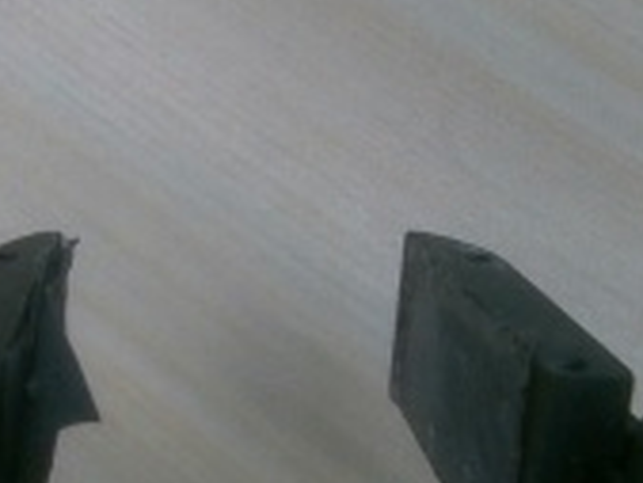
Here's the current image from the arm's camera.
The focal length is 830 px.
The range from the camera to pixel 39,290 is 0.085 m.
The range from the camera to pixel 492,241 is 0.154 m.
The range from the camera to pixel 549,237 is 0.155 m.
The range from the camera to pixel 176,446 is 0.141 m.
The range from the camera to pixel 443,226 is 0.153 m.
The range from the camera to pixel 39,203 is 0.147 m.
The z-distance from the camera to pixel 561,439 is 0.077 m.
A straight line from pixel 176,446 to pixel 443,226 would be 0.061 m long.
